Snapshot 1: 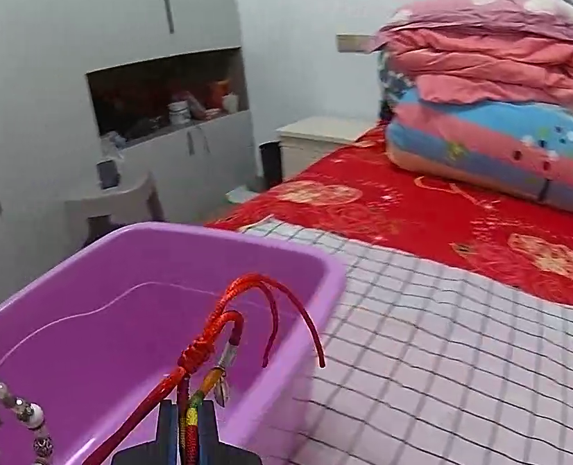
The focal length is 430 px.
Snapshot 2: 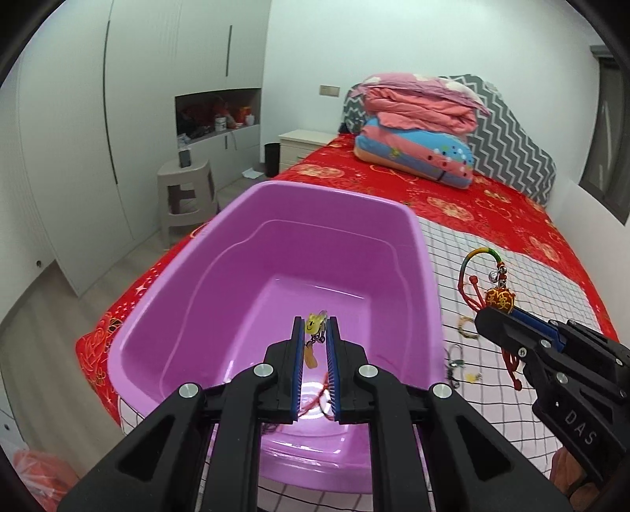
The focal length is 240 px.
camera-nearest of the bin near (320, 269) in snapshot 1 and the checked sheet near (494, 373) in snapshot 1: bin
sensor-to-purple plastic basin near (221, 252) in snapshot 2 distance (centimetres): 28.5
